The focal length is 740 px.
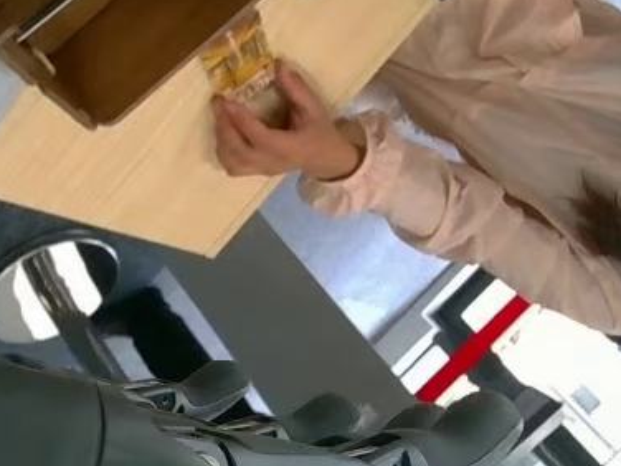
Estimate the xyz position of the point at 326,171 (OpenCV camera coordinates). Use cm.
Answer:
(1.8, -6.9, 81.9)

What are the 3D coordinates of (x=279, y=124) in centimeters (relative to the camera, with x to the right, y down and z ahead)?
(-3.2, -11.3, 77.0)

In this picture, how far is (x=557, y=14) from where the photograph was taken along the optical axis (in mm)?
1056

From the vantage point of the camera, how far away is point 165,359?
6.939 feet

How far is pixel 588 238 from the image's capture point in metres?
1.049

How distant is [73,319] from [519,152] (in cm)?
130.2

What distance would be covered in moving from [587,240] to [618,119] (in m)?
0.176

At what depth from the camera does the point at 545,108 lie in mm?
1058

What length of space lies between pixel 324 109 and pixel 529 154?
407mm

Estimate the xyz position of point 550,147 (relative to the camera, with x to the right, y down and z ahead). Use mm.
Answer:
(343, -121, 1041)

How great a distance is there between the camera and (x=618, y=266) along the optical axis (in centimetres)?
103.8

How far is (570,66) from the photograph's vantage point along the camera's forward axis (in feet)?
3.408

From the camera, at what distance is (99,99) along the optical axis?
0.406 metres

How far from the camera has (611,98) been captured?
102.1 cm

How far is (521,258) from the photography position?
1.057 m
